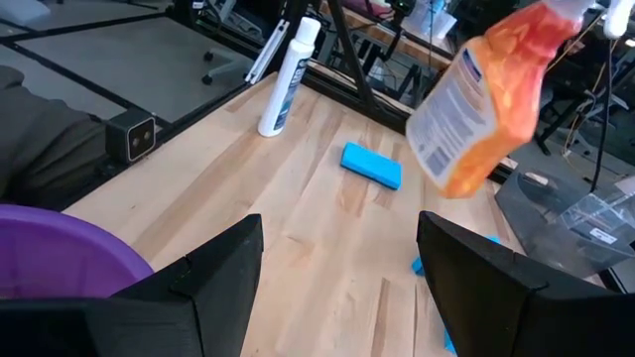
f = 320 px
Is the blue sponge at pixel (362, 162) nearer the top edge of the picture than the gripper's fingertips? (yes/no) Yes.
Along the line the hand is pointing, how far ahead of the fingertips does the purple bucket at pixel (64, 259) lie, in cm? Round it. 4 cm.
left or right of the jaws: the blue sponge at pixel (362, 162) Right.
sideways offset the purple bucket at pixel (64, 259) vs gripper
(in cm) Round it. 13 cm left.
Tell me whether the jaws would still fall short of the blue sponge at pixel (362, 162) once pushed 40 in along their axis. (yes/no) No.
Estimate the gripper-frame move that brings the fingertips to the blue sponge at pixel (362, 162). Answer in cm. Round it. 6 cm right, then 11 cm down, then 41 cm forward.
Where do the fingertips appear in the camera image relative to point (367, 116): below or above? Below.
